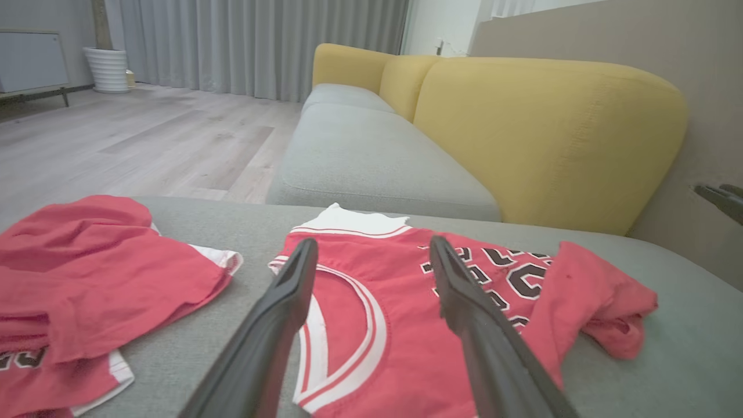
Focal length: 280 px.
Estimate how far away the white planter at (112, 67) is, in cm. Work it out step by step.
True size ≈ 30.0 cm
Endpoints: (92, 73), (127, 64)
Size in pixels = √((127 − 92)² + (73 − 64)²) = 36 px
Distance from the camera = focal length × true size / size in pixels = 280 × 30.0 / 36 = 233.3 cm
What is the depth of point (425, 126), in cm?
138.5
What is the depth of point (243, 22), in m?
2.992
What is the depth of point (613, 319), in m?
0.267
